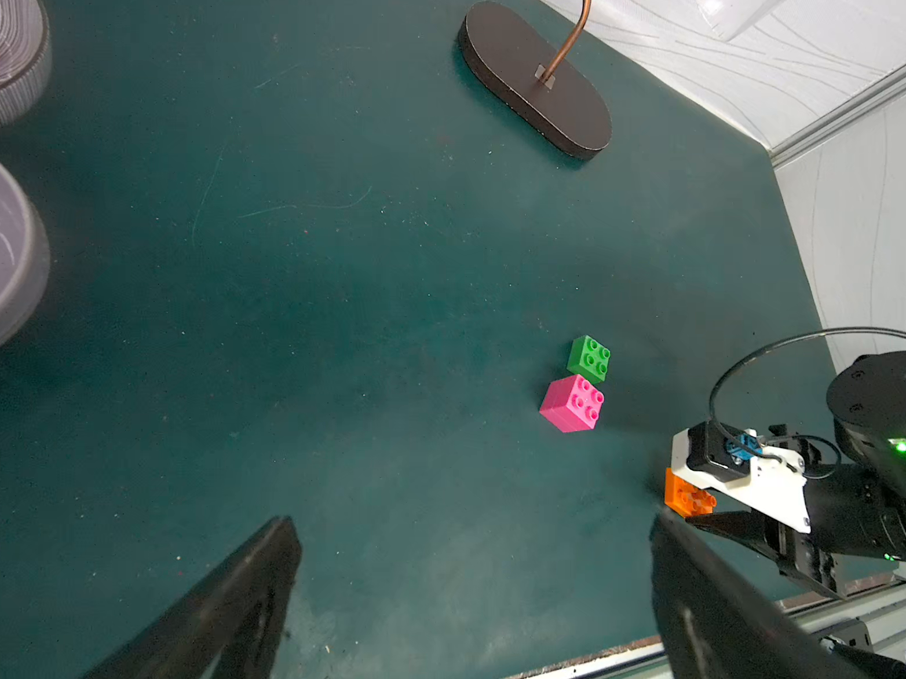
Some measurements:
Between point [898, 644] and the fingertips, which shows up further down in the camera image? point [898, 644]
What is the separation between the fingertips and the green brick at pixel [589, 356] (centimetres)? 28.3
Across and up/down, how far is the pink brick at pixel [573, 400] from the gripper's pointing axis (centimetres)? 7.7 to the right, then 10.6 down
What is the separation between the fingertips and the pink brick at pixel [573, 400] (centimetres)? 23.1
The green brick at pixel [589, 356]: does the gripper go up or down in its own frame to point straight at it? down
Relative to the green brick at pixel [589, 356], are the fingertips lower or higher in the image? lower
